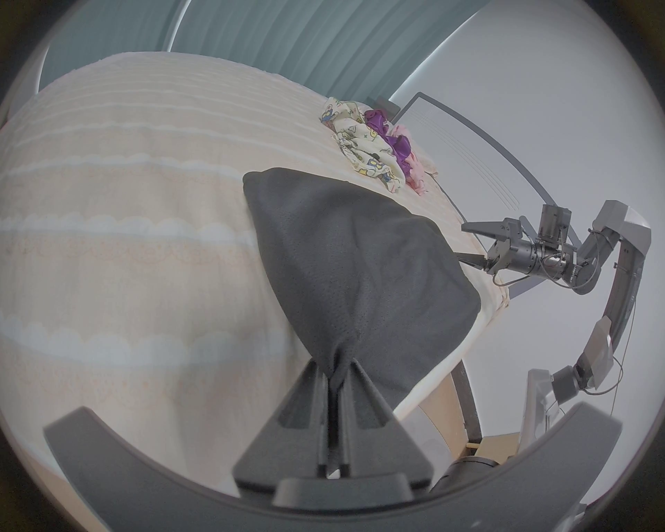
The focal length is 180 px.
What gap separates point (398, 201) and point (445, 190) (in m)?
0.806

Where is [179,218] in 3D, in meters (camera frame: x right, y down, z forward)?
(-0.102, -0.032, 0.096)

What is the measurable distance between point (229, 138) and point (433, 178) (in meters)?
1.134

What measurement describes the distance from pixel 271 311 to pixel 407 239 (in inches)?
6.40

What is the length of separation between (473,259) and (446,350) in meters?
0.235

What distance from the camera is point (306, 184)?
0.145 m

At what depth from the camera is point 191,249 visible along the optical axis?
9.3 centimetres

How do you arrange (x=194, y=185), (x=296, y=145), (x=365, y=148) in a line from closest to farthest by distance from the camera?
(x=194, y=185)
(x=296, y=145)
(x=365, y=148)

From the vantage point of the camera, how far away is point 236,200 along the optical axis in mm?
131

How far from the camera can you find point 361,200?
17.8 cm

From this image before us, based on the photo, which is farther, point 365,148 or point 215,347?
point 365,148

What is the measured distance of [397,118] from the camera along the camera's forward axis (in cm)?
111.3

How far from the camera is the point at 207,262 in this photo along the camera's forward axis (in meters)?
0.095

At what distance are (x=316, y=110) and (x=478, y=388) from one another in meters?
1.469

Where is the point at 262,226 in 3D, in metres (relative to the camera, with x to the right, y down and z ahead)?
(-0.047, -0.027, 0.115)

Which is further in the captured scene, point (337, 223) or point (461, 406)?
point (461, 406)

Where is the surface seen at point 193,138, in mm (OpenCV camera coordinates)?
(-149, -137, 137)

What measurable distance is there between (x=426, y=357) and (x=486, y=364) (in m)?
1.015

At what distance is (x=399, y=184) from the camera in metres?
0.356

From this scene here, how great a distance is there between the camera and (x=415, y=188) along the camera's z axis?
0.516 metres

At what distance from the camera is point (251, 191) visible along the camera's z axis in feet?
0.422

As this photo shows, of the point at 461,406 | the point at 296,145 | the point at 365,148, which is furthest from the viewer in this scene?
the point at 461,406

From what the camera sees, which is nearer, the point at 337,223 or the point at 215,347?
the point at 215,347
